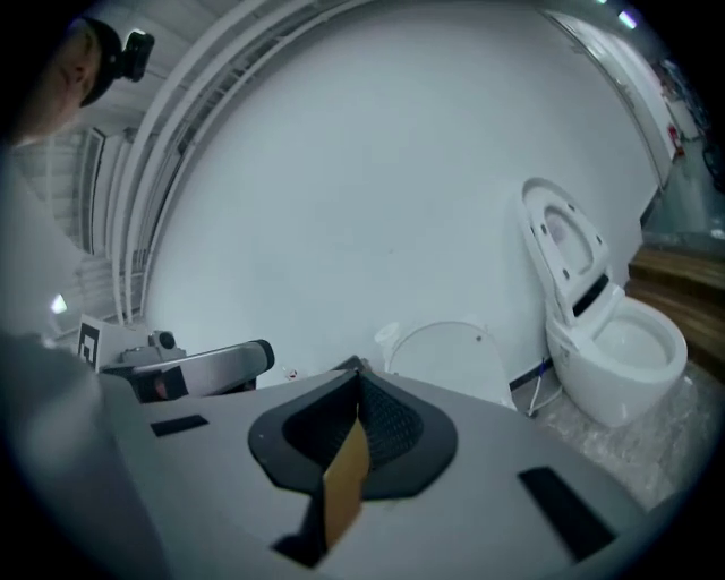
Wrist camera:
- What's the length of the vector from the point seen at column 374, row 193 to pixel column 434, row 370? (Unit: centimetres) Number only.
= 71.0
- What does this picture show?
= It shows a wide-angle view from a gripper facing a pale wall, with an open white toilet to the right.
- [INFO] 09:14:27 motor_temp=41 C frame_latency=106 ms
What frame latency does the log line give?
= The log line gives a frame latency of 106 ms.
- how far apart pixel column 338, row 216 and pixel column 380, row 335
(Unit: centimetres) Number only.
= 53.4
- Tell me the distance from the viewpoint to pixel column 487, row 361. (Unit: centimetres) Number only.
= 42.4
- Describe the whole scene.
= A fisheye view shows a pale, plain wall with a white toilet on the right, its lid and seat raised. A grey gripper body with a dark opening fills the bottom of the view. At the upper left, part of a person's head is visible, with a dark band and a small device attached to it.
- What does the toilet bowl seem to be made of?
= Glossy white ceramic.
